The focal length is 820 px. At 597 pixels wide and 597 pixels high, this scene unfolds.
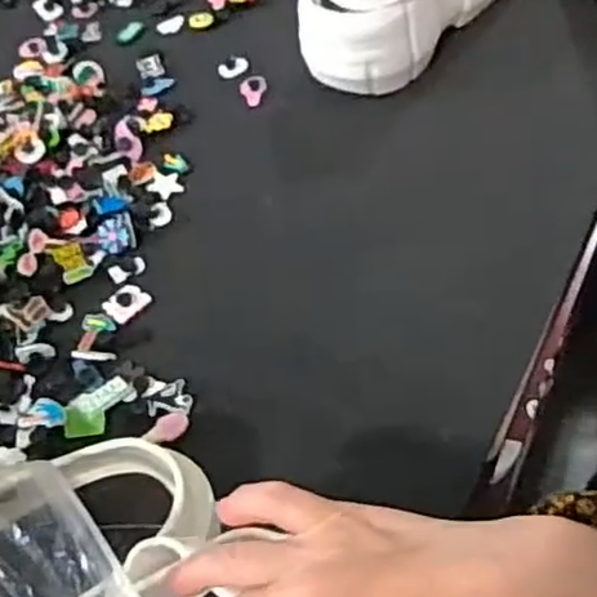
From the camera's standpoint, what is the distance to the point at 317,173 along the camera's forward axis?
0.68 metres

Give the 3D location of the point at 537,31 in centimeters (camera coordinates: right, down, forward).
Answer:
(20.7, -22.3, 76.4)

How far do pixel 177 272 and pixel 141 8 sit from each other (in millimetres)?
381

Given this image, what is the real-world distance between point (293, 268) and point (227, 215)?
7.2 centimetres

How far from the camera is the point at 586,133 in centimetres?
68.3

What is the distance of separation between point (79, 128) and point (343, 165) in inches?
8.91

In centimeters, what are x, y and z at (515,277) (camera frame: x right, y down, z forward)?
(15.4, -1.1, 59.3)

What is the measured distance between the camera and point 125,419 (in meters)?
0.53

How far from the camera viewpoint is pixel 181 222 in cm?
65.4

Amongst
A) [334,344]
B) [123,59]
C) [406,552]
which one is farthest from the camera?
[123,59]

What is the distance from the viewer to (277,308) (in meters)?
0.59

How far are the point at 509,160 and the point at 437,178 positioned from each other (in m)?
0.06

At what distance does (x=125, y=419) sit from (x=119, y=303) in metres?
0.10

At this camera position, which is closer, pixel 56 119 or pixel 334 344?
pixel 334 344

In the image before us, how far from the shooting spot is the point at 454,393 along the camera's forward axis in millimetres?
523

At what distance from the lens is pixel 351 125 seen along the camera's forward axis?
28.25 inches

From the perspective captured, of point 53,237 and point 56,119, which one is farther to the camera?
point 56,119

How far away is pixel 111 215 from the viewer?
658mm

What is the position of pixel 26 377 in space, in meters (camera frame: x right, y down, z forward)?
(-0.187, 0.056, 0.565)

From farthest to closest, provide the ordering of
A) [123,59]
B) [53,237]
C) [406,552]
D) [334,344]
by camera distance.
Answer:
[123,59] → [53,237] → [334,344] → [406,552]

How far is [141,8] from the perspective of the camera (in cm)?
88.6

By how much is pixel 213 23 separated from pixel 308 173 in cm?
24.4
